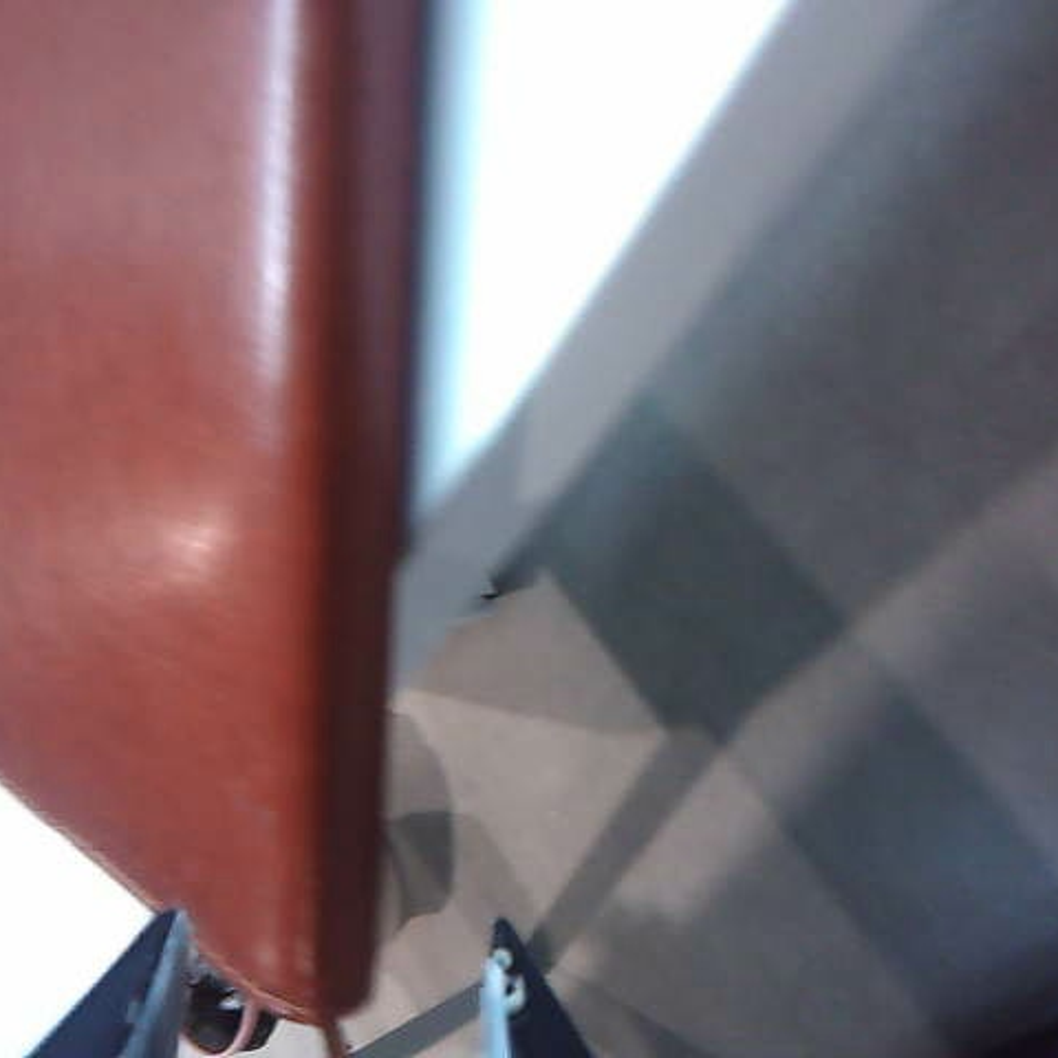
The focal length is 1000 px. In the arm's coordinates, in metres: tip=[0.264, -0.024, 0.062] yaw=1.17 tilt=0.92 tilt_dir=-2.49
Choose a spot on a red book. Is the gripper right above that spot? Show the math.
Red book: at (148, 441)
Spot straight below the gripper: (446, 868)
Gap right in the image ≈ -0.059 m
Gap up in the image ≈ 0.042 m
Image right, in the arm's axes = (cos(yaw), sin(yaw)) = (cos(1.17), sin(1.17)) = (0.390, 0.921)
Image up, in the arm's axes = (-sin(yaw), cos(yaw)) = (-0.921, 0.390)
Move = gap right · image right + gap up · image up = -0.059 · (0.390, 0.921) + 0.042 · (-0.921, 0.390) = (-0.062, -0.038) m
Goal = tip + move = (0.264, -0.024) + (-0.062, -0.038) = (0.202, -0.062) m
Length of the move = √((-0.062)² + (-0.038)²) = 0.073 m
Lined up (within 0.02 m)? 0.073 ≥ 0.02, so no
